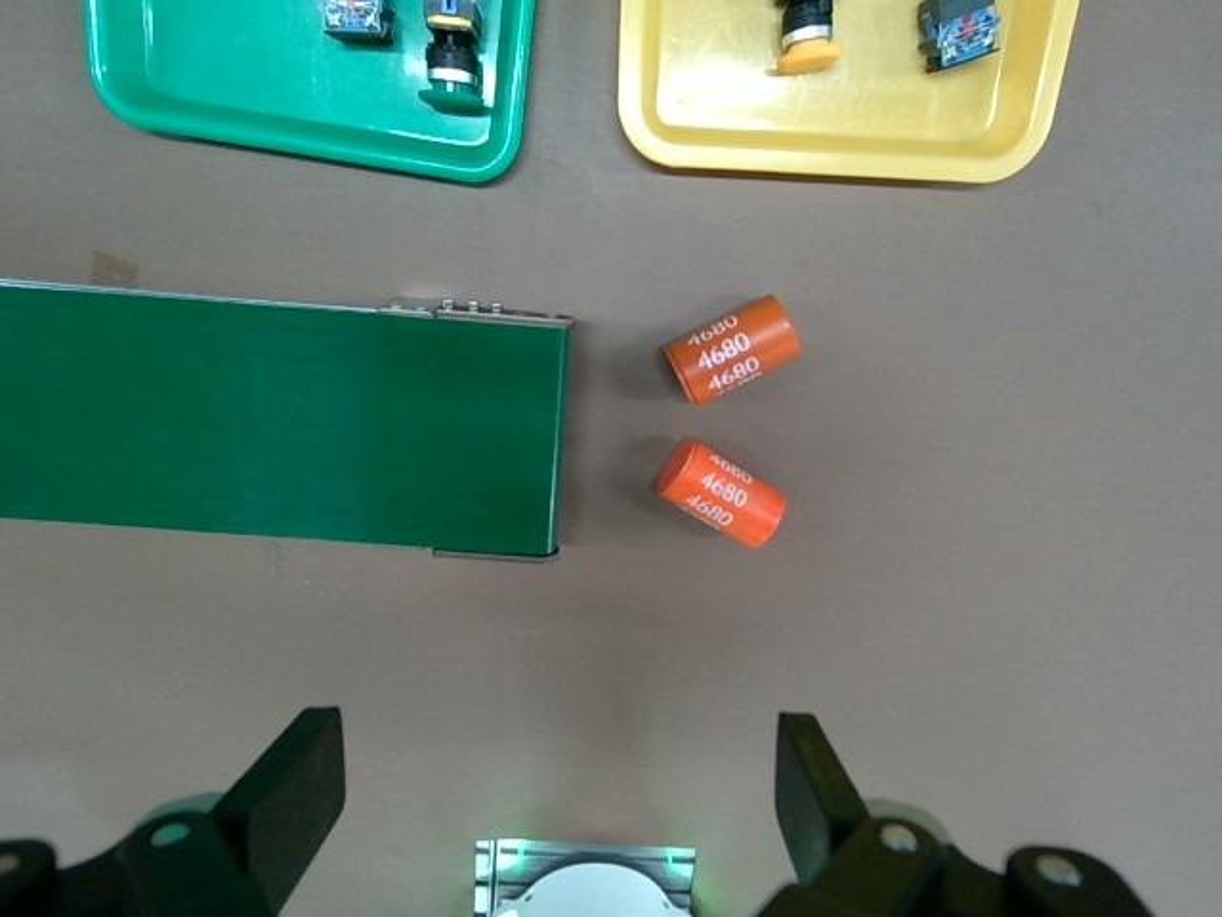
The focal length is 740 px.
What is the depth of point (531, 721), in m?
0.614
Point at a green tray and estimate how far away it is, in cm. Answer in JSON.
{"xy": [231, 71], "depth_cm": 45.3}
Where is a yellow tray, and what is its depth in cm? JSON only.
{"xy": [701, 104], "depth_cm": 46.4}
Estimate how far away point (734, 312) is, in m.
0.505
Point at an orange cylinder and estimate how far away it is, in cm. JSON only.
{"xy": [701, 482], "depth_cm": 48.8}
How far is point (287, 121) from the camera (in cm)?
45.6
